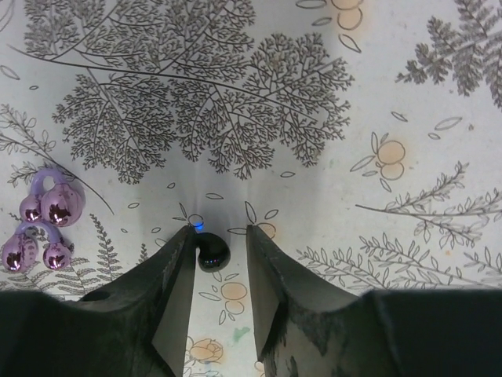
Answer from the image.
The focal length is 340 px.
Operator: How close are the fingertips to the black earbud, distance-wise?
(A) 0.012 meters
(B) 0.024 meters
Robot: A
